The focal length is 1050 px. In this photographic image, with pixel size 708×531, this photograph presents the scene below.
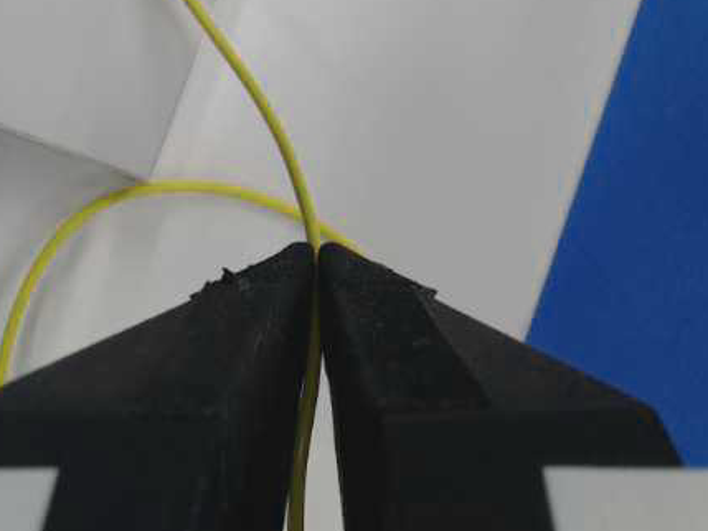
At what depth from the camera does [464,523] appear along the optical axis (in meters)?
0.068

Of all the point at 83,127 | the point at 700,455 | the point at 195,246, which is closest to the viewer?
the point at 83,127

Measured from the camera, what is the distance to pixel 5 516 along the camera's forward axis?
0.066 m

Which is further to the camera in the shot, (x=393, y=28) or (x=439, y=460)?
(x=393, y=28)

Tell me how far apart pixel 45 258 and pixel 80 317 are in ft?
0.048

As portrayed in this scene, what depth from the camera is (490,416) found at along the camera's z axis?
77 millimetres

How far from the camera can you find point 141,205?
0.693 feet

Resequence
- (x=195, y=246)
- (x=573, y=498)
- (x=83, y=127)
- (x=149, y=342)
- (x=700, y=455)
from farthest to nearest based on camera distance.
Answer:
(x=700, y=455) > (x=195, y=246) > (x=83, y=127) > (x=149, y=342) > (x=573, y=498)

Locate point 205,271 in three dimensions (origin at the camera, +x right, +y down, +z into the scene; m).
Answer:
(-0.031, 0.001, 0.216)

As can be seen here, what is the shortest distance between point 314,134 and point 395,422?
0.150 meters

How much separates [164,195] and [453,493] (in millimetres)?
152

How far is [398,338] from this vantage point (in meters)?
0.106

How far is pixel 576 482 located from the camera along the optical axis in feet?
0.233

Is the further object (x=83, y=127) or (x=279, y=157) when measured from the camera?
(x=279, y=157)

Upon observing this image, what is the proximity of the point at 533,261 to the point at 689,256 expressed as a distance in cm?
3.8

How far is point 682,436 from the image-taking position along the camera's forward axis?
0.246 meters

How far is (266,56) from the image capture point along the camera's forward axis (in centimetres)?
21.8

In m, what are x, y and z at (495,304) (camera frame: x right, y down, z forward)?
(0.031, 0.008, 0.232)

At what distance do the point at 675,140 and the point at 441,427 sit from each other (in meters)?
0.183

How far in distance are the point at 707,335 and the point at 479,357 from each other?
16.4 cm

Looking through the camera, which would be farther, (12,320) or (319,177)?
(319,177)

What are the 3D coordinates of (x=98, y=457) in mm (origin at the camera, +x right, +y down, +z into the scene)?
(-17, 13, 71)

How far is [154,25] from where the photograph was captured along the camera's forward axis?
0.192 m
